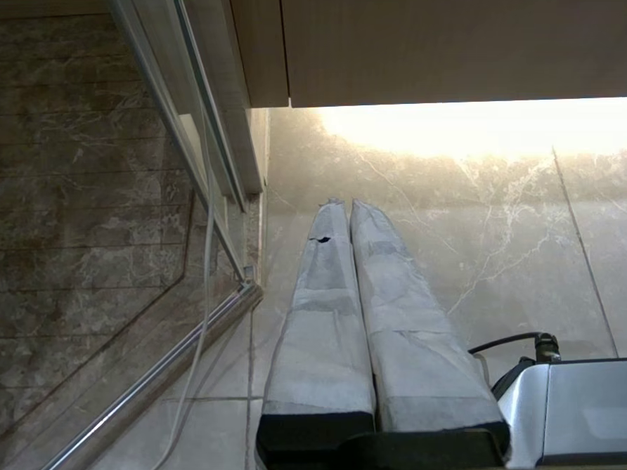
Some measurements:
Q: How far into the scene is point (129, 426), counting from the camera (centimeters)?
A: Maybe 61.9 cm.
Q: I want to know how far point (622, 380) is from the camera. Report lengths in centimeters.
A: Maybe 46.8 cm.
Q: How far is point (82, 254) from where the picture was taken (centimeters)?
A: 71.6 cm, roughly.
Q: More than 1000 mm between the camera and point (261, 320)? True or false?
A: false
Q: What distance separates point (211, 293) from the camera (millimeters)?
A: The camera is 690 mm from point (211, 293).
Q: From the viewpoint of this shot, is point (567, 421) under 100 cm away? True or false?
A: true
